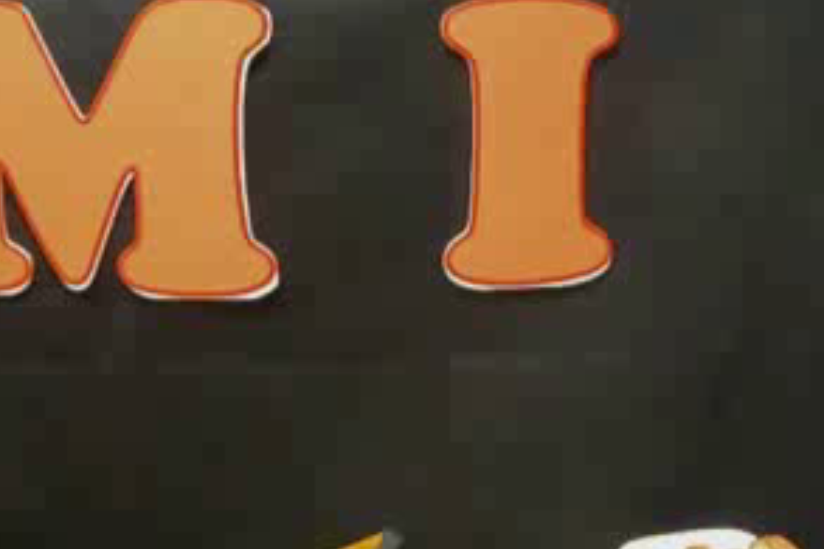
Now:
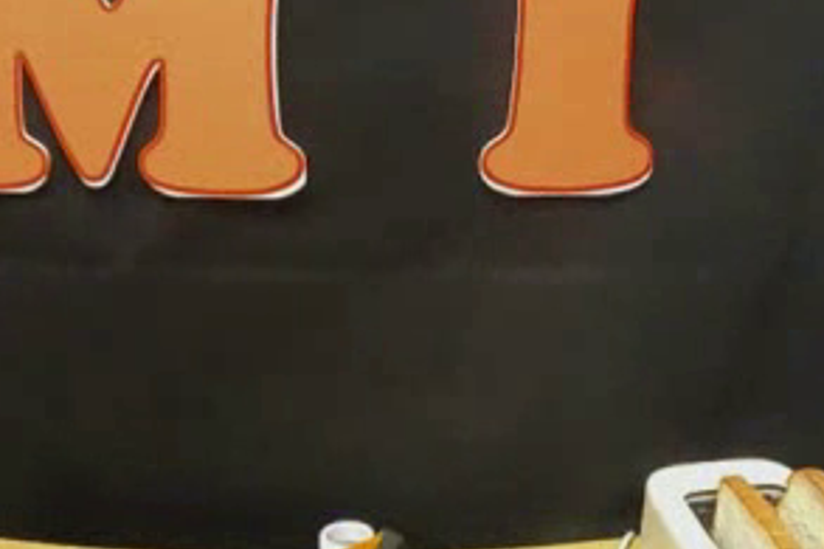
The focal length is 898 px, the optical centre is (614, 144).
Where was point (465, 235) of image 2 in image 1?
[433, 328]
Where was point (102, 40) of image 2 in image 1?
[77, 150]
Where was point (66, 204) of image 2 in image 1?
[49, 306]
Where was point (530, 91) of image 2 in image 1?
[488, 190]
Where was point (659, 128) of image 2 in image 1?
[615, 220]
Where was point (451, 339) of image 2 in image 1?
[426, 425]
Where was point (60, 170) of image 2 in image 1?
[43, 274]
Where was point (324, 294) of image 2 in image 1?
[302, 386]
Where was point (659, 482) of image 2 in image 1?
out of view
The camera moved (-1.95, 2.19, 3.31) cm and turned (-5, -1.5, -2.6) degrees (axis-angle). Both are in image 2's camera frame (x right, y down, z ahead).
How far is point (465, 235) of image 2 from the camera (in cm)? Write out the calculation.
Match in image 1: (433, 328)
Lens distortion: too large to triangulate
Depth by eye ≈ 78.7 cm
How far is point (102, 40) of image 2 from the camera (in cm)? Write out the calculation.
Match in image 1: (77, 150)
Lens distortion: too large to triangulate
Depth by eye ≈ 67.9 cm
